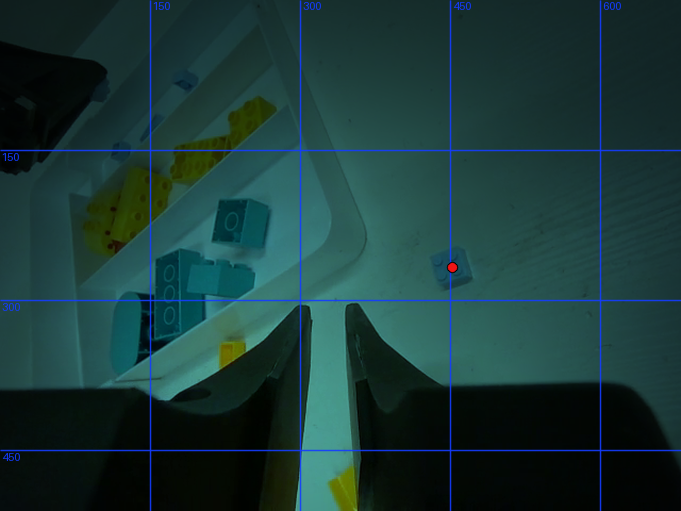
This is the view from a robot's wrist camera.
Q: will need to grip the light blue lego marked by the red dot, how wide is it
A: Approx. 18 millimetres
